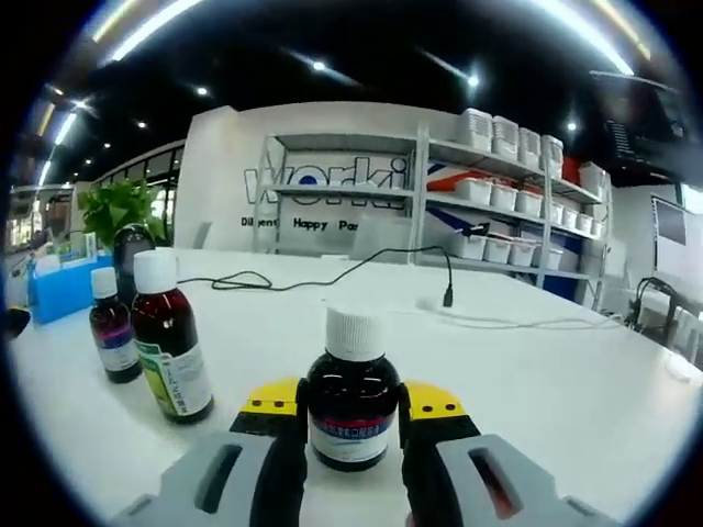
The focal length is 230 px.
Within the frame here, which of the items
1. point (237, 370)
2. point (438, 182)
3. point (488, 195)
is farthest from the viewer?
point (438, 182)

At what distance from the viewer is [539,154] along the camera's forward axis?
1.671 metres

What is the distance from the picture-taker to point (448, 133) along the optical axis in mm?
2264

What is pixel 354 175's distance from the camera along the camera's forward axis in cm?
247.2

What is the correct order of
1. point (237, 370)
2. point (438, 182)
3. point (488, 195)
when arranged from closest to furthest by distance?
point (237, 370) → point (488, 195) → point (438, 182)

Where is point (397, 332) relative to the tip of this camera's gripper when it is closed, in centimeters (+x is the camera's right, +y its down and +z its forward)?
(3.8, 2.8, 18.0)

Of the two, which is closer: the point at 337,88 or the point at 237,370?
the point at 237,370

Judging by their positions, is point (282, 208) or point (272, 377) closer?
point (272, 377)

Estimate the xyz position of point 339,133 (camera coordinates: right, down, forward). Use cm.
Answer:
(-19.7, -129.8, 191.3)

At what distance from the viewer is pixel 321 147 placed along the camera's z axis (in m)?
2.310

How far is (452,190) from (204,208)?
9.957 ft

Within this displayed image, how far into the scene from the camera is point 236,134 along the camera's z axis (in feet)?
7.816

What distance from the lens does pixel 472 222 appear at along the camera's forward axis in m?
2.279

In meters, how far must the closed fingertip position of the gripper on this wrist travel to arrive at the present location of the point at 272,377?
0.116

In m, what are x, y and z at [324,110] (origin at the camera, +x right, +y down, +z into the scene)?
(-0.446, -1.973, 2.334)

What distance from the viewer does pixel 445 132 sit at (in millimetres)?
2265

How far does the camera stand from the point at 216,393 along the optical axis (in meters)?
0.145

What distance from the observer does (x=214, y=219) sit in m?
2.519

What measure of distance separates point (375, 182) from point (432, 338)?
2.441 m

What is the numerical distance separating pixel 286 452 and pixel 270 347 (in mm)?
201

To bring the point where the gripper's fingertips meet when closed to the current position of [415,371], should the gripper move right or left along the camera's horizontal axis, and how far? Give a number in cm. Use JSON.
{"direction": "right", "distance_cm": 4.4}

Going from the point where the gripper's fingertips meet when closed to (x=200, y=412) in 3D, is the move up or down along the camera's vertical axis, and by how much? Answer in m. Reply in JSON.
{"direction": "down", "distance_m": 0.042}

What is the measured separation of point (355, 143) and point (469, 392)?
2449 millimetres

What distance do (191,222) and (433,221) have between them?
9.907 feet

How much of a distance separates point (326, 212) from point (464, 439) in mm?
2625

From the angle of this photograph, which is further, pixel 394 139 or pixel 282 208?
pixel 282 208

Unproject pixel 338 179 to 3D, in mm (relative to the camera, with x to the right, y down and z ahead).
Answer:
(-249, -1037, 2485)
